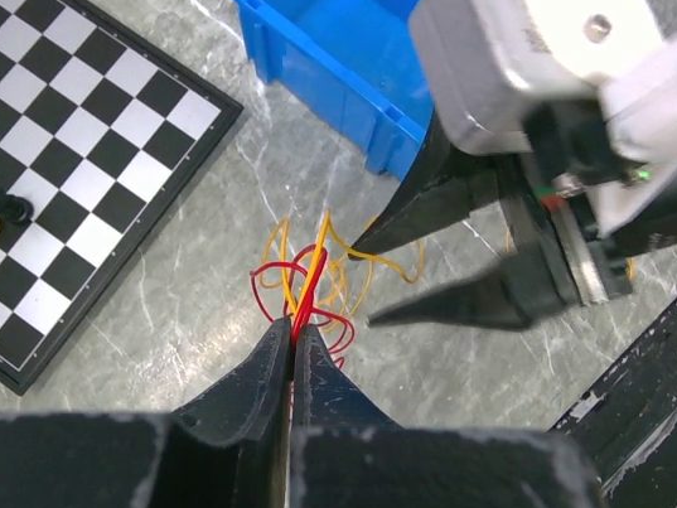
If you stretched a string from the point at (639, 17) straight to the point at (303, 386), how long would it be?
approx 10.3 centimetres
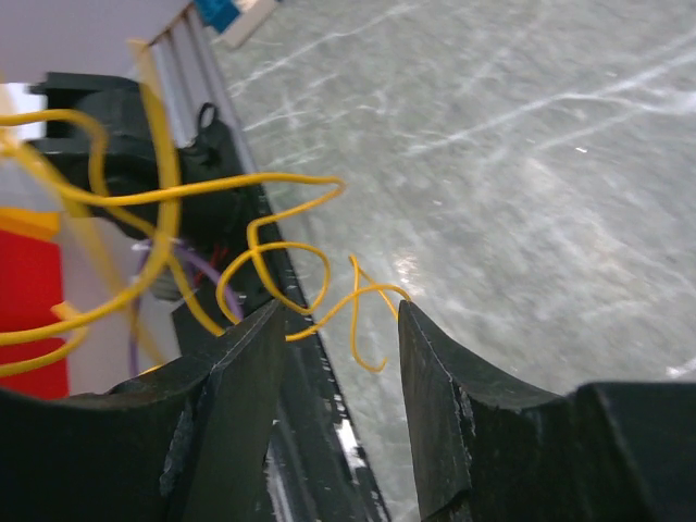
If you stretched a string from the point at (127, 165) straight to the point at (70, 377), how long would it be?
approx 28.9 centimetres
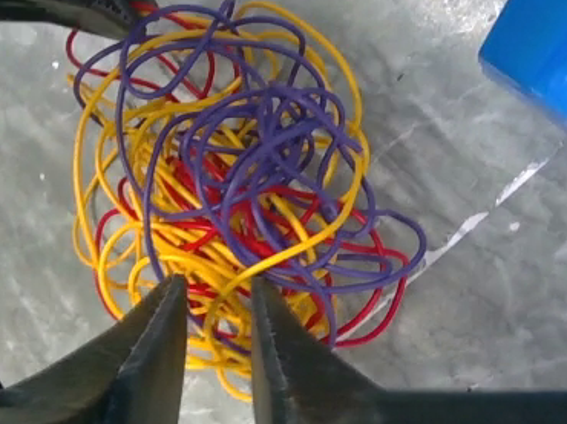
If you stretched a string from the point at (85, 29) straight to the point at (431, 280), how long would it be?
approx 12.8 centimetres
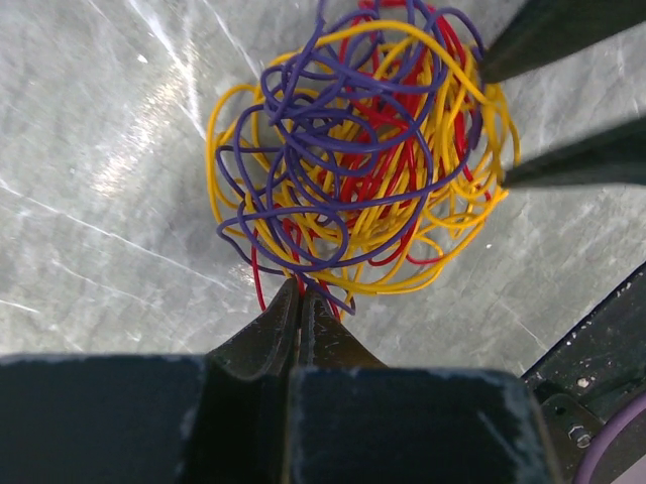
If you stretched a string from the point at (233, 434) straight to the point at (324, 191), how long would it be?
approx 9.7 centimetres
